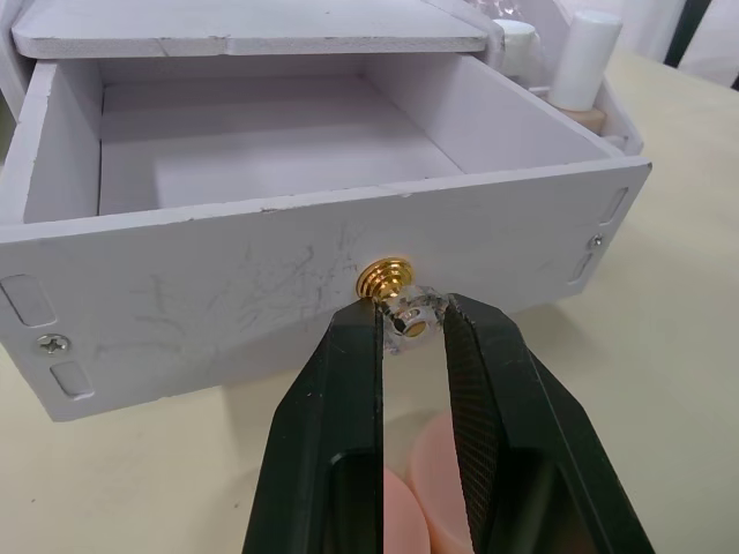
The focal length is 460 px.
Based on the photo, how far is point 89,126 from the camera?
15.4 cm

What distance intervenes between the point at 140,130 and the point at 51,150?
0.08m

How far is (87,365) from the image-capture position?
91 millimetres

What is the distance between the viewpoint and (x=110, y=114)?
0.19 m

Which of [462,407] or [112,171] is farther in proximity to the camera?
[112,171]

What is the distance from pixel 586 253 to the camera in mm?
131

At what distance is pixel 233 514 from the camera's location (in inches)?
5.79

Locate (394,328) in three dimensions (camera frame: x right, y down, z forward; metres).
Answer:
(0.006, 0.012, 0.095)

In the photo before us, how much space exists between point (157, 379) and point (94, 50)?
0.324ft

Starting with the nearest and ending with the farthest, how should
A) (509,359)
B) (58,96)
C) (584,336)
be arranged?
(509,359) → (58,96) → (584,336)

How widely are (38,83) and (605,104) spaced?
0.27 metres

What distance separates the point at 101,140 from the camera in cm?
17.2

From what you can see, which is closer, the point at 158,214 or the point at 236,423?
the point at 158,214

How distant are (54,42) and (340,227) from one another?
10.5 cm

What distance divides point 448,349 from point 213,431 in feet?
0.38

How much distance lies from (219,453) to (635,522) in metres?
0.14

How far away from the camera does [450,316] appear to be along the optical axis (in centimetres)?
9.2

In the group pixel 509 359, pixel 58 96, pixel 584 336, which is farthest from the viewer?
pixel 584 336

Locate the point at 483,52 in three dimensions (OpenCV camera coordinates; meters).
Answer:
(0.047, -0.087, 0.179)

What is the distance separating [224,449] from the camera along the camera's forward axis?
0.17 m

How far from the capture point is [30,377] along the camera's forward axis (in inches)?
3.48

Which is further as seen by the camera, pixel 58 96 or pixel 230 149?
pixel 230 149

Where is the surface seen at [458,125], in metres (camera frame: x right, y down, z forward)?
(0.039, -0.060, 0.184)
